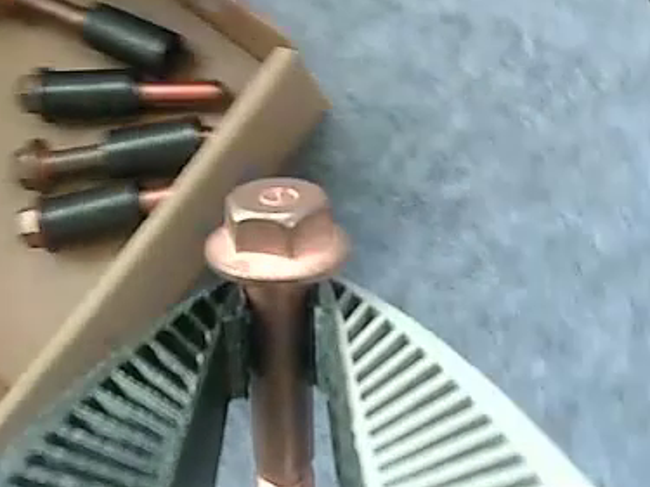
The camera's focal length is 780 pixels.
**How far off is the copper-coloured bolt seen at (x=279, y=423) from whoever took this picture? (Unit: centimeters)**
12.5 centimeters

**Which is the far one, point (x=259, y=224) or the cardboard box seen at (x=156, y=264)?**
the cardboard box seen at (x=156, y=264)

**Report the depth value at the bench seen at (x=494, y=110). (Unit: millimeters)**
260 millimeters

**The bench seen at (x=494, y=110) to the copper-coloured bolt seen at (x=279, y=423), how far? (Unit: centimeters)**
16.6 centimeters

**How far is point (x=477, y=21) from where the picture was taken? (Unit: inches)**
10.4 inches

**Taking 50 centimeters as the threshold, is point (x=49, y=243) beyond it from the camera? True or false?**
false

